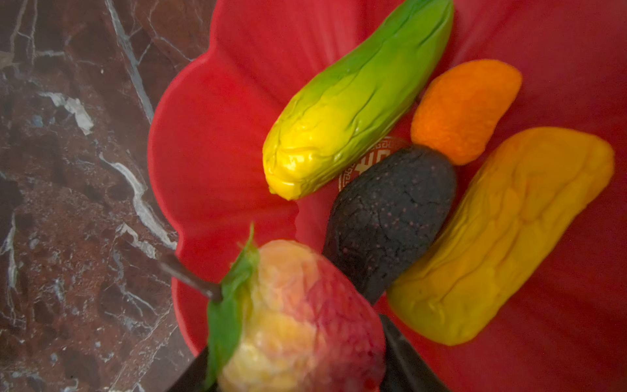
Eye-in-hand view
How far ahead along the tool axis is the red scalloped fruit bowl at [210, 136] from the TCP?
64mm
Compute the x-y correction (gripper frame, no approach) needed to point the gripper at the dark avocado.
40mm to the right, 34mm up
How far do the fingertips need to slide left or right to match up with the blurred red-yellow apple?
1mm to the left
The red scalloped fruit bowl sideways from the fingers: how far?
51mm to the left
